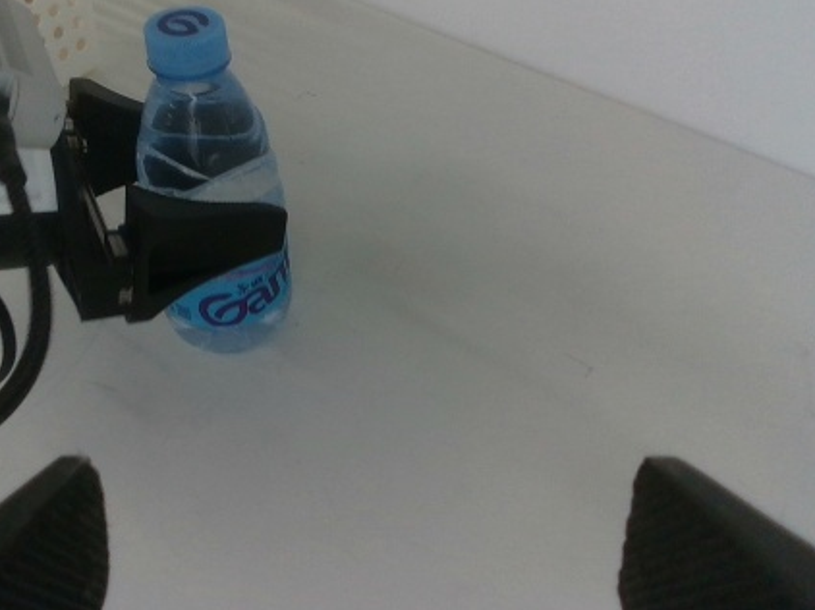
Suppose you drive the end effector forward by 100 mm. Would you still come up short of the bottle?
yes

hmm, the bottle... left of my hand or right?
left

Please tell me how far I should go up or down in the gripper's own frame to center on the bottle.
1 mm up

